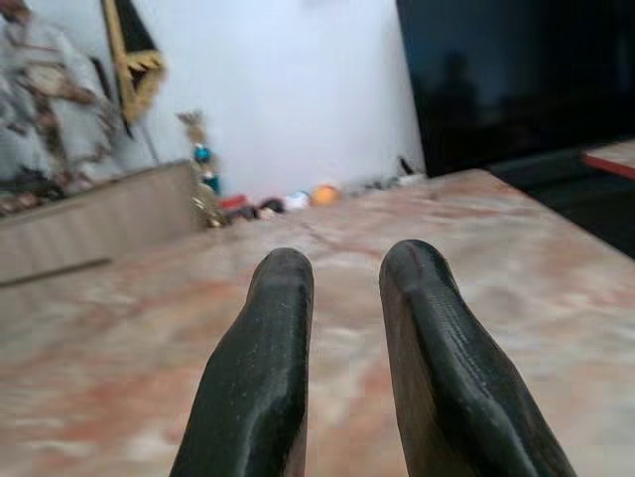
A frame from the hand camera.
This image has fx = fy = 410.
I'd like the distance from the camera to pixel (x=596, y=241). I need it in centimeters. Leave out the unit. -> 44.7
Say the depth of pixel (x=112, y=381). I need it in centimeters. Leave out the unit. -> 37.7
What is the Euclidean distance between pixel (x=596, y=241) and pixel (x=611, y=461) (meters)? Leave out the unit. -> 0.315
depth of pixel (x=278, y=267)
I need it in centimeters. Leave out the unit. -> 9.0
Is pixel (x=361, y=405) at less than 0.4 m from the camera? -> yes
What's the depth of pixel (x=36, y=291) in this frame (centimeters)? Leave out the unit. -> 78.2
